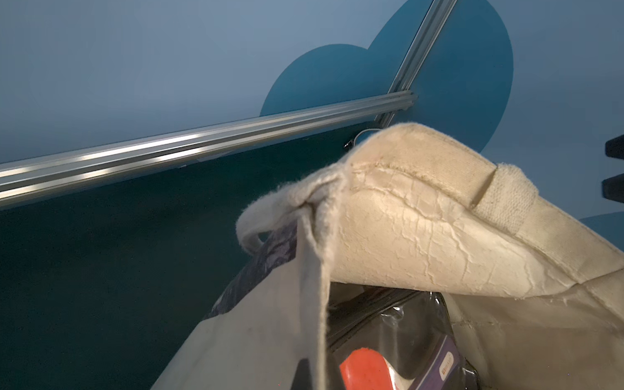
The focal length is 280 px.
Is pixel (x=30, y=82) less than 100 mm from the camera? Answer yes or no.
No.
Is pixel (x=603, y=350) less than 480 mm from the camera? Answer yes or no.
Yes.
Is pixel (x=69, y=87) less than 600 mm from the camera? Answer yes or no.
Yes.
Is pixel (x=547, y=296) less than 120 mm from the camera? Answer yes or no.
No.
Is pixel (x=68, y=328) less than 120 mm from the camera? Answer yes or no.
No.
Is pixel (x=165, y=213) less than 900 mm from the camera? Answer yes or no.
Yes.
